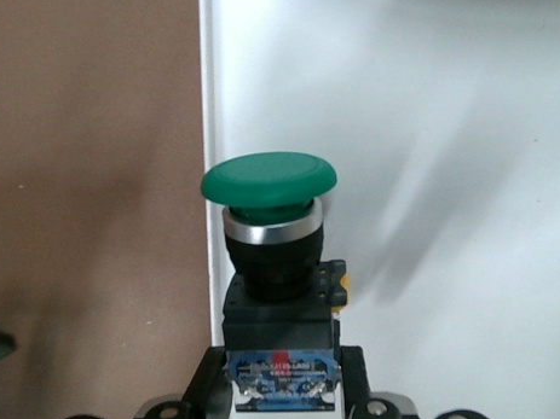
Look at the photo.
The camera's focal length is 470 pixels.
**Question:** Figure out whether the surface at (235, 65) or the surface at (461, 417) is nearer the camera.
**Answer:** The surface at (461, 417)

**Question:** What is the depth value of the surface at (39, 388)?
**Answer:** 32.8 cm

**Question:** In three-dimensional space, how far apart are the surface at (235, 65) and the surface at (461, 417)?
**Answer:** 18.3 cm

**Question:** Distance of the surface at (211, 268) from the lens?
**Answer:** 27.6 cm

